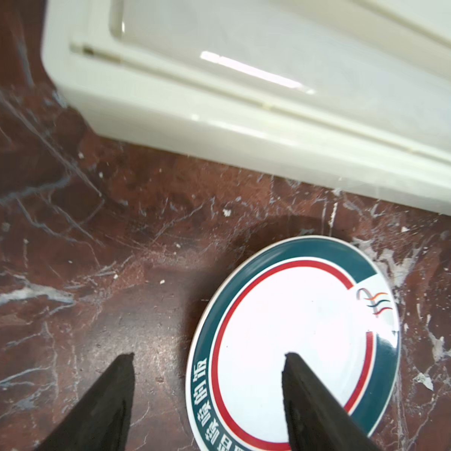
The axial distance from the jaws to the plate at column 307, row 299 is 9.1 centimeters.
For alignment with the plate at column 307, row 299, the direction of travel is right.
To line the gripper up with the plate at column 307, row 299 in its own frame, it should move 8.0 centimeters to the right and 5.3 centimeters down.
